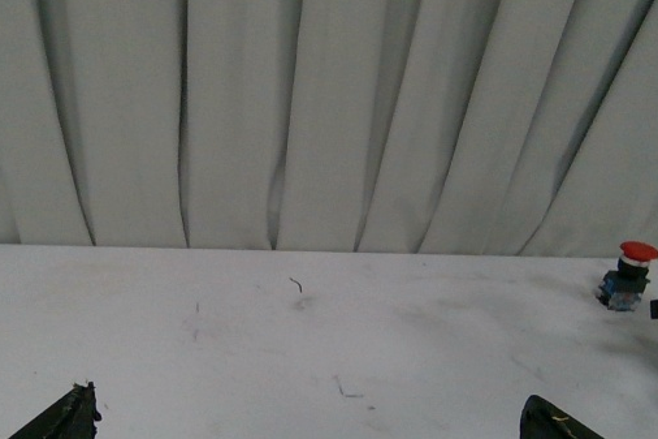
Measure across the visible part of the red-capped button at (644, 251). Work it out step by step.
Actual size: about 3.6 cm
Endpoints: (623, 251), (657, 251)
Apparent size = 657 - 623 = 34 px
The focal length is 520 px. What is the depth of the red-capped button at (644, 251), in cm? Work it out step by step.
Distance = focal length * actual size / apparent size = 520 * 3.6 / 34 = 55.1 cm
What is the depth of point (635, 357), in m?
0.530
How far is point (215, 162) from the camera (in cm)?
60.9
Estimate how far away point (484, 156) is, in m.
0.601
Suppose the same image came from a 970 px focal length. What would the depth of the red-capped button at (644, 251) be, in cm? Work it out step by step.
Distance = focal length * actual size / apparent size = 970 * 3.6 / 34 = 102.7 cm
